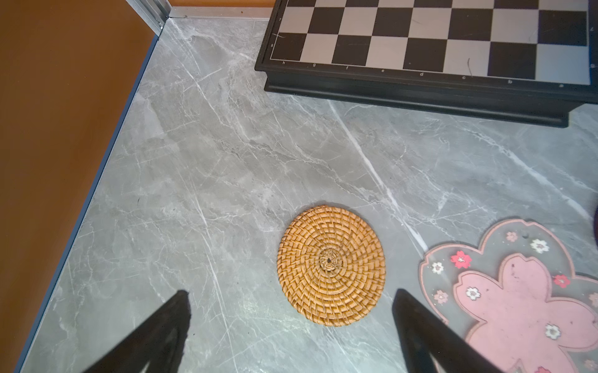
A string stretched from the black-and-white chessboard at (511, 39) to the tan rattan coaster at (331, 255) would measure 25.3 cm.
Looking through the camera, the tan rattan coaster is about 21.3 cm away.
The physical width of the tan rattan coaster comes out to 10.7 cm.
